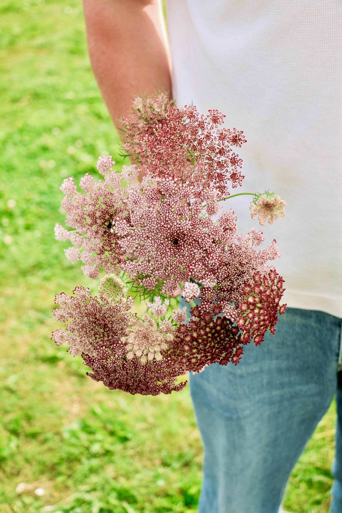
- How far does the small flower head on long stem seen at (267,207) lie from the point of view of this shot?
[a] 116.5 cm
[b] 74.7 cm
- b
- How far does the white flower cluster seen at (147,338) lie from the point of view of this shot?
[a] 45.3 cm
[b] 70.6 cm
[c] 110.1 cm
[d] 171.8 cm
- b
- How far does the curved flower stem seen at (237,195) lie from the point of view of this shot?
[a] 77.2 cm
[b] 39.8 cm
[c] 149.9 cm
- a
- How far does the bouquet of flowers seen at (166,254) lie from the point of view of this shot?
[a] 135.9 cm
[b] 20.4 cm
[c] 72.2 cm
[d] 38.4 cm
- c
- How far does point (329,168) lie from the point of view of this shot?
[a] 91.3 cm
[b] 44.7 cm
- a
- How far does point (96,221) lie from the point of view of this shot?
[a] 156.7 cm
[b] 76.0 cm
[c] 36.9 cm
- b
